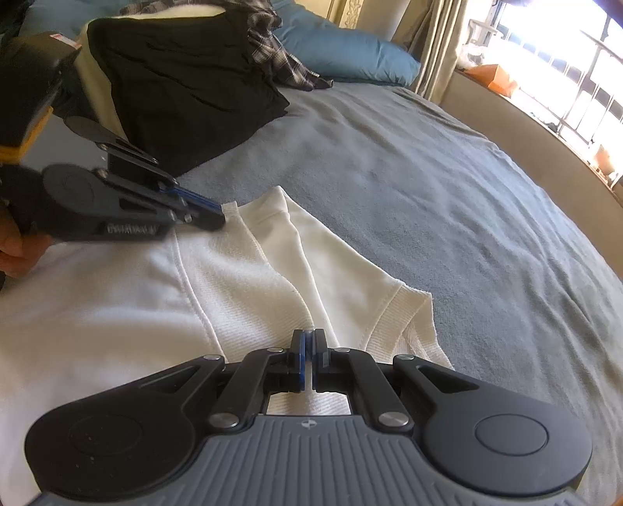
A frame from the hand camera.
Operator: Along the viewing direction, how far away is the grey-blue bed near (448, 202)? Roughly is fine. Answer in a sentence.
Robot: The depth is 353 mm.
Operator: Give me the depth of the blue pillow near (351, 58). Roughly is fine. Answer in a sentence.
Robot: I'd say 635 mm.
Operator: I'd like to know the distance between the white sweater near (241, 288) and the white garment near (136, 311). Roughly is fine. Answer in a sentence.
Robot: They're about 72 mm apart.
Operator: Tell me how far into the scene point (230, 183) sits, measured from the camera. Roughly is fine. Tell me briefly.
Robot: 284 mm.
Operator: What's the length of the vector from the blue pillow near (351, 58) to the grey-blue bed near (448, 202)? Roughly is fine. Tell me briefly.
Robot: Roughly 558 mm in a straight line.
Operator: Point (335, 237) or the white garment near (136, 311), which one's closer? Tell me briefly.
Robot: Looks like the white garment near (136, 311).
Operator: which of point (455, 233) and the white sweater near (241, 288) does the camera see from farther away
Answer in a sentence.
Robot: I'd go with point (455, 233).
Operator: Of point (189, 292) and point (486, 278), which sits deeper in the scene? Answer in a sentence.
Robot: Point (486, 278) is the farther one.
